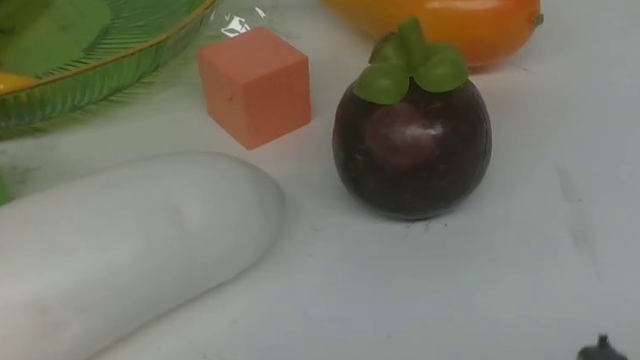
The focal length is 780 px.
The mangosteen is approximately 6 cm in width.
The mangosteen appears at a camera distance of 29 cm.
